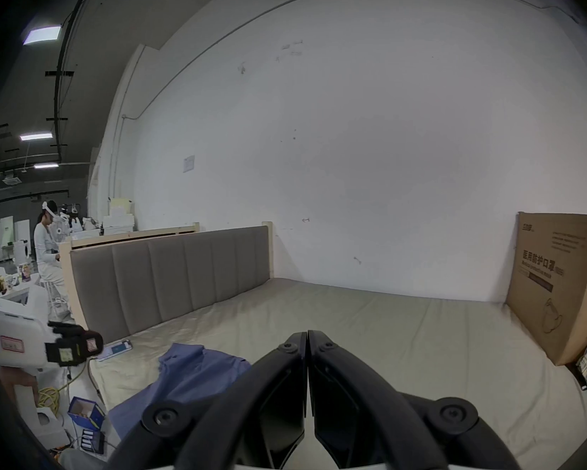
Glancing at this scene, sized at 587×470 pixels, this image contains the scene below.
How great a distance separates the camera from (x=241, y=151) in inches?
58.79

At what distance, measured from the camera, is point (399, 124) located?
900 mm

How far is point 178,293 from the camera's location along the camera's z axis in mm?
782

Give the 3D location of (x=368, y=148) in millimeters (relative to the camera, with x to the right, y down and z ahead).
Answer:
(407, -488, 1013)

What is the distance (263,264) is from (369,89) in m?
1.29

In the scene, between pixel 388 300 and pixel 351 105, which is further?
pixel 351 105

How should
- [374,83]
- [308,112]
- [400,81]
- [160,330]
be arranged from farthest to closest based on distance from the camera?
[308,112]
[374,83]
[400,81]
[160,330]

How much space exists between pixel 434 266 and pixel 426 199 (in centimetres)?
35.7

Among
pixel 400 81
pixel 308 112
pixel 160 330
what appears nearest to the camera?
pixel 160 330

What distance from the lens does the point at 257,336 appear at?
0.66 meters

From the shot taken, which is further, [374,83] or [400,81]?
[374,83]

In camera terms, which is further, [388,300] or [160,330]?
[388,300]

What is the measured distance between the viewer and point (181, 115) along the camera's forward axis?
1.96 m

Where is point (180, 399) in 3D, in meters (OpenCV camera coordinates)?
(-0.286, 0.388, 0.328)

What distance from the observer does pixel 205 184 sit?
1753 mm

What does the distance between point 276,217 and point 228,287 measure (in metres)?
0.58

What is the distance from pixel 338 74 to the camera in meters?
1.03

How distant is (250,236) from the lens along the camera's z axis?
46.82 inches

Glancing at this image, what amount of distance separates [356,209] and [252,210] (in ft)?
2.51

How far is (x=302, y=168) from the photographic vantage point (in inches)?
48.66

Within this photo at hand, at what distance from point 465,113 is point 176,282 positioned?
1665 mm

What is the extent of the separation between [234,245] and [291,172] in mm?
590

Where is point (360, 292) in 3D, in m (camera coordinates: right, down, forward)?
(0.369, 0.317, 1.041)
